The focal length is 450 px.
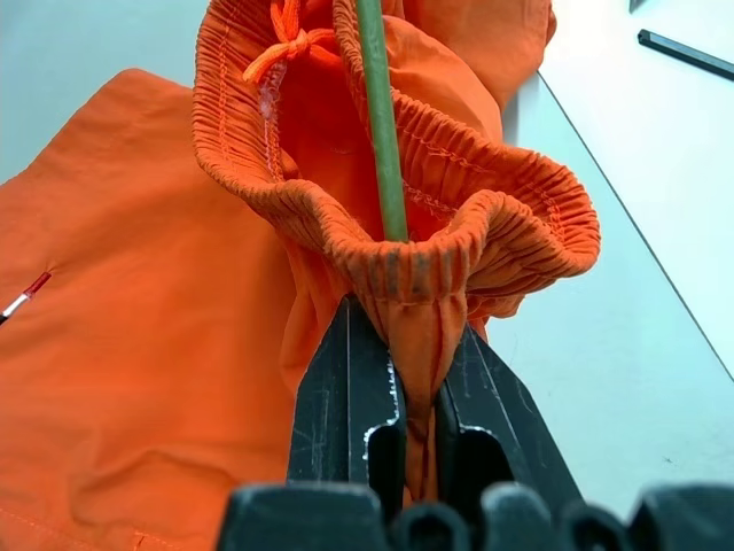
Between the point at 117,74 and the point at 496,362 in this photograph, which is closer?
the point at 496,362

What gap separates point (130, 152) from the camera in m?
0.23

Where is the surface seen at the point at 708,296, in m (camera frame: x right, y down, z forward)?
(0.217, 0.015, 0.288)

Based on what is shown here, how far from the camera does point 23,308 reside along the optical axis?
19.8 centimetres

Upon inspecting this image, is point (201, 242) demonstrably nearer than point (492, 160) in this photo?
No

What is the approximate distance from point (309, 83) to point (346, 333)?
90 mm

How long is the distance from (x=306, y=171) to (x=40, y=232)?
14.8 cm

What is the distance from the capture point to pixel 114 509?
170mm

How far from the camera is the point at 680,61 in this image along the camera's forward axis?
397mm

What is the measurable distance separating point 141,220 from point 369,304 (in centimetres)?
18.5

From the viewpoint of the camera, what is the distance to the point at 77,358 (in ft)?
0.64

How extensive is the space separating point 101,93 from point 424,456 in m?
0.26

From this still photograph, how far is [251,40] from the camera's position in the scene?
0.13 metres

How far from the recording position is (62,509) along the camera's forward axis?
166mm

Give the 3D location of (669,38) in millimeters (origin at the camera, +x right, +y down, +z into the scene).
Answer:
(272, -207, 408)

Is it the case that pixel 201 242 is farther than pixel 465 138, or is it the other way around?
pixel 201 242

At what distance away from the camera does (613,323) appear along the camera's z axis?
26.3 centimetres
